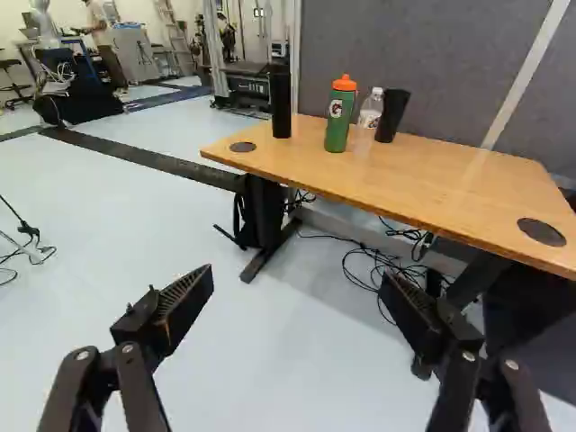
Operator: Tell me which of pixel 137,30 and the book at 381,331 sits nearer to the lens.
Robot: no book in view
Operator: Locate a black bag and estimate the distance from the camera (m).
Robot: 261,211, 1.03 metres
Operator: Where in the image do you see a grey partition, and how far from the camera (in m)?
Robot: 396,64, 0.80 metres
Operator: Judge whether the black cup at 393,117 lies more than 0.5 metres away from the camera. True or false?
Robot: true
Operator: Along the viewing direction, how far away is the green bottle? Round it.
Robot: 0.65 metres
